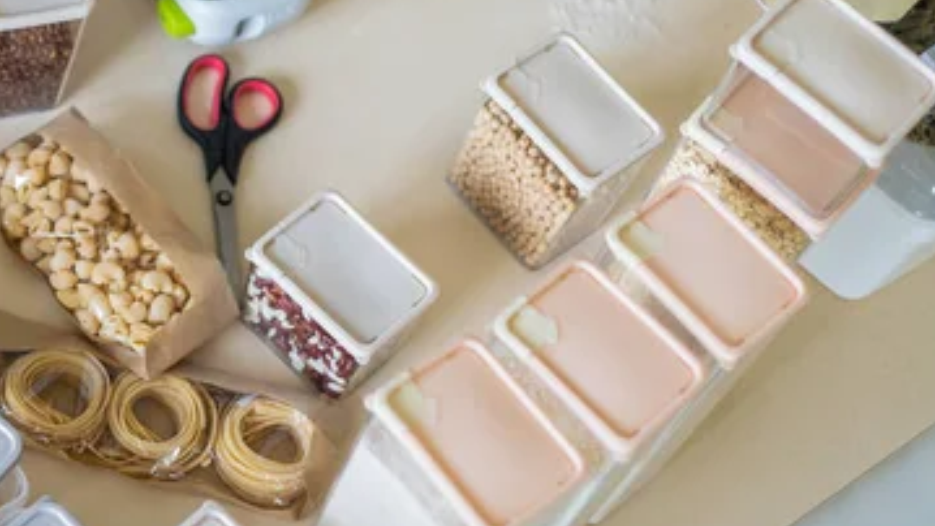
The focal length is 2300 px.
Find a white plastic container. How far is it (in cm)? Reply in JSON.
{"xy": [595, 391], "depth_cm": 131.0}
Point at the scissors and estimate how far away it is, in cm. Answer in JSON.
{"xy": [225, 141], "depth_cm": 161.9}
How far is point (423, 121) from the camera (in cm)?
166.1
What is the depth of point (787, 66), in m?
1.441
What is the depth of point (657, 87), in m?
1.694
